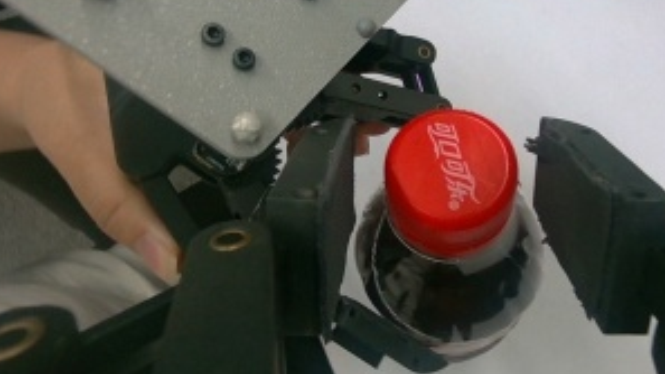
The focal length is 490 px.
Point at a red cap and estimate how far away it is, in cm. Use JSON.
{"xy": [451, 155], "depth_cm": 11.2}
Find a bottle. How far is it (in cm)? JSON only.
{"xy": [451, 234], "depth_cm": 11.1}
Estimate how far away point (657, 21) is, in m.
0.366
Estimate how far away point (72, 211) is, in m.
0.448
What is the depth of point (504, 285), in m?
0.140
